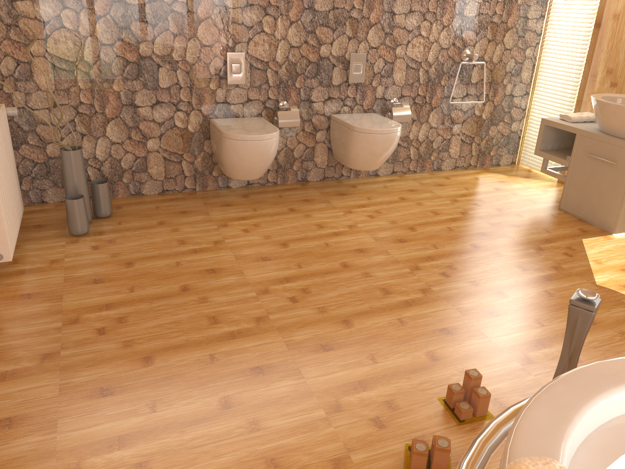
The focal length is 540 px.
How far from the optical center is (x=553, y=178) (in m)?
4.46

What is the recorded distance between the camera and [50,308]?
235 cm

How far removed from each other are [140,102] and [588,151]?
2883 millimetres

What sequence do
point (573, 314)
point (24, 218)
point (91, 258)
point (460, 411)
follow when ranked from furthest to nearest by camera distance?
1. point (24, 218)
2. point (91, 258)
3. point (460, 411)
4. point (573, 314)

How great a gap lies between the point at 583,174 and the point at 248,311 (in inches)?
97.7

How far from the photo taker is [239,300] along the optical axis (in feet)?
8.14

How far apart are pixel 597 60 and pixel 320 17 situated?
80.6 inches

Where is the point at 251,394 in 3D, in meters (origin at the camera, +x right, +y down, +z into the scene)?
(-0.22, 0.56, 1.90)

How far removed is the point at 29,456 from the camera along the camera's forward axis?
161 centimetres

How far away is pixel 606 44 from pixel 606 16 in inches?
7.4

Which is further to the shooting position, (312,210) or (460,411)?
(312,210)

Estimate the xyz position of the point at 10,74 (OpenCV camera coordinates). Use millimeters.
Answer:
(-1725, -912, 3094)

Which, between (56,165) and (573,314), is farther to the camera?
(56,165)

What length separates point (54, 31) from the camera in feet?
10.1

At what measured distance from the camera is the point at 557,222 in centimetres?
355

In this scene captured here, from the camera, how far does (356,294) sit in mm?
2578

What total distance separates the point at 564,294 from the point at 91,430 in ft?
7.16

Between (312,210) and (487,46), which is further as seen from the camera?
(487,46)

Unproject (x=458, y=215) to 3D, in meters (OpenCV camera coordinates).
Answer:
(0.97, -0.12, 3.58)

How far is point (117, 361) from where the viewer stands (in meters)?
2.04

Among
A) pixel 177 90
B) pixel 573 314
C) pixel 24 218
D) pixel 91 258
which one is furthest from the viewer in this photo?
pixel 177 90

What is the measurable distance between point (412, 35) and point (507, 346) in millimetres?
2541

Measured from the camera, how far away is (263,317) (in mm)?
2358
